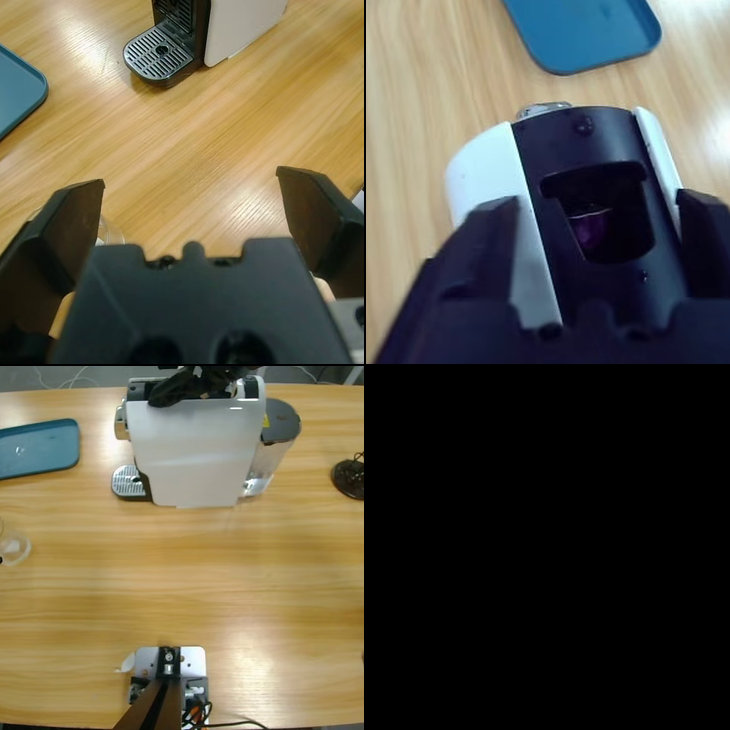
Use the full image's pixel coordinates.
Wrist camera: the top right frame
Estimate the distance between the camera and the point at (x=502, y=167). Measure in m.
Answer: 0.136 meters
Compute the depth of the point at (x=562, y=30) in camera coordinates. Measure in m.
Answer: 0.442 meters
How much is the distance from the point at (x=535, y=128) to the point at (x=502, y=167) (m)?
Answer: 0.019 meters
